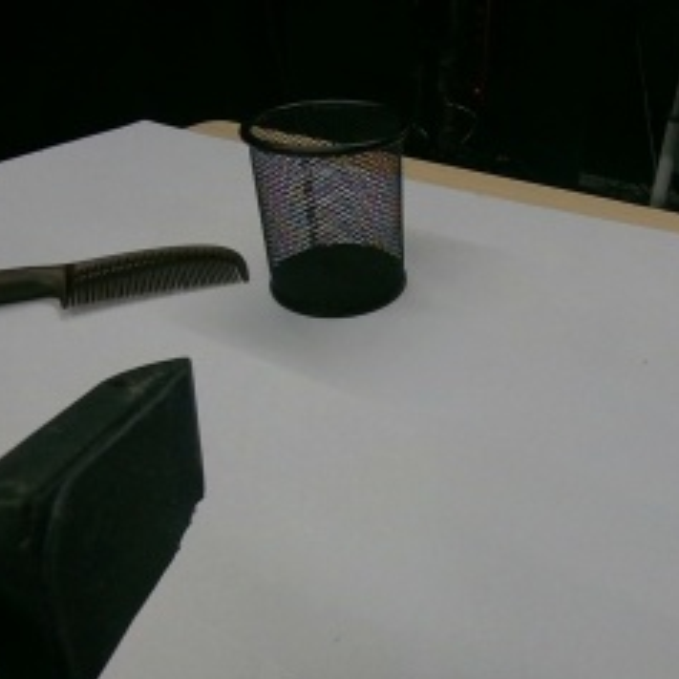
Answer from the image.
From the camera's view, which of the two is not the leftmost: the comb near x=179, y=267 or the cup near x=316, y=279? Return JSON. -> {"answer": "the cup"}
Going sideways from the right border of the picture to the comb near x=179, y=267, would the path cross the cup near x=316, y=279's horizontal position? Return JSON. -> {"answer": "yes"}
